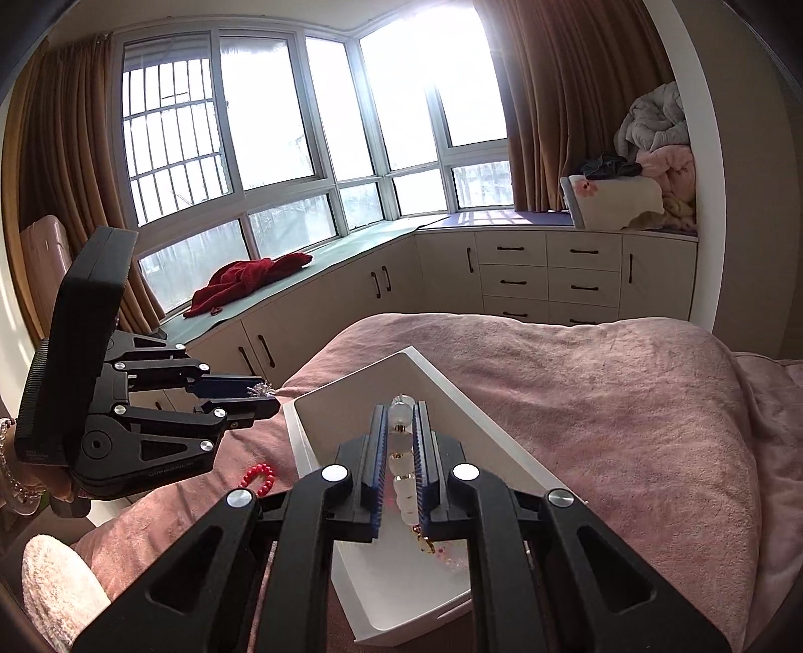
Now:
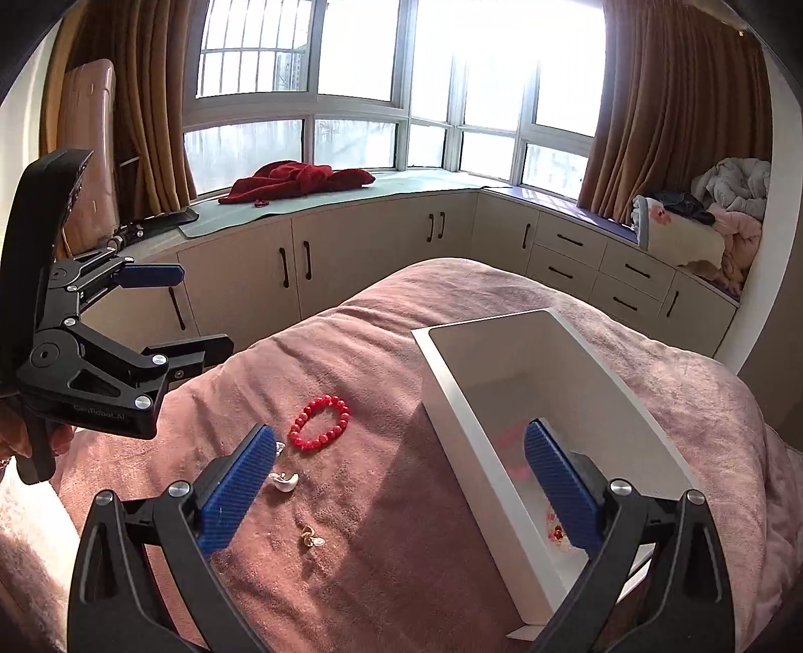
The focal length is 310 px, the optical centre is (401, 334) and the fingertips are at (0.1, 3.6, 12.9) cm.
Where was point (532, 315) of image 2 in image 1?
[390, 359]
